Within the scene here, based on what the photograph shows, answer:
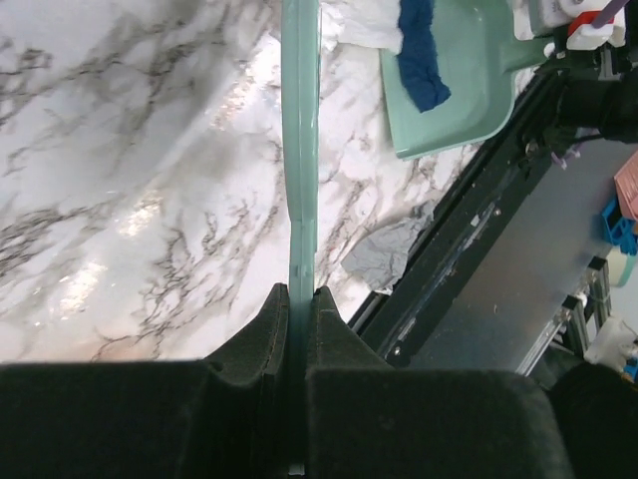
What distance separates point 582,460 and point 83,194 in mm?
1032

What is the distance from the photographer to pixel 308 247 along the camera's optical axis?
125mm

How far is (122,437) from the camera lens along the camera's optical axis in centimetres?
3.4

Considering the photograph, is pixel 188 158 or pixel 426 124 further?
pixel 426 124

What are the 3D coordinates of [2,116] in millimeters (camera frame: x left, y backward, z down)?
(174, -211, -70)

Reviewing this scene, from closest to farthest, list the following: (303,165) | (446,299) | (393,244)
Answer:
(303,165)
(393,244)
(446,299)

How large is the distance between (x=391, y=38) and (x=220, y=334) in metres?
0.297

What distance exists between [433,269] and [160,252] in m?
0.347

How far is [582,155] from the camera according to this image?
0.653 meters

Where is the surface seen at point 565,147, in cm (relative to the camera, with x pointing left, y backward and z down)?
(-37.3, -59.0, -14.8)

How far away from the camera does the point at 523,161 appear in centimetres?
53.8

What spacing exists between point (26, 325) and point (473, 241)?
1.626 ft

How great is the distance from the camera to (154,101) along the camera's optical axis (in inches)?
9.93

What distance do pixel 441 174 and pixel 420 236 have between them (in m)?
0.078

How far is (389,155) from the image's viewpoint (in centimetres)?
39.4

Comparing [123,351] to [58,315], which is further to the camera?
[123,351]

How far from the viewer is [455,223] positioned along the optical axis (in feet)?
1.657

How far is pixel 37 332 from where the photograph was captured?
0.257 meters

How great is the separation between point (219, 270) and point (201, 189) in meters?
0.071

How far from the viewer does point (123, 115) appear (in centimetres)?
24.5

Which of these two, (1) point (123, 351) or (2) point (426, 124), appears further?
(2) point (426, 124)

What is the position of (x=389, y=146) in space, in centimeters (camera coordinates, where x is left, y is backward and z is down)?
(-6.7, -38.9, -9.8)

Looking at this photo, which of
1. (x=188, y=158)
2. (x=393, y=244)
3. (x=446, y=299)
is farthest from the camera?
(x=446, y=299)
